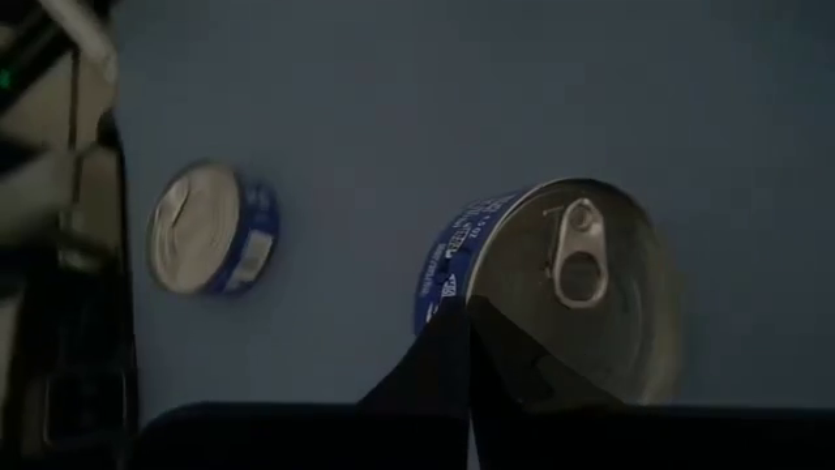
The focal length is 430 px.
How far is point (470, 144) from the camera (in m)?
0.219
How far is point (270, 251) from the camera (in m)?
0.260
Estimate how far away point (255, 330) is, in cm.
25.5
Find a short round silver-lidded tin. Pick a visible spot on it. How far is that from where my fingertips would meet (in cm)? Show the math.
Where the fingertips would meet: at (463, 310), depth ≈ 10.9 cm
Short round silver-lidded tin: at (213, 227), depth ≈ 24.8 cm
Forward = object depth − fingertip depth = 24.8 − 10.9 = 13.9 cm
Right of the fingertips ≈ -13.3 cm
Down from the fingertips ≈ -2.5 cm
Straight-line distance = √(forward² + right² + down²) = √(13.9² + (-13.3)² + (-2.5)²) = 19.4 cm
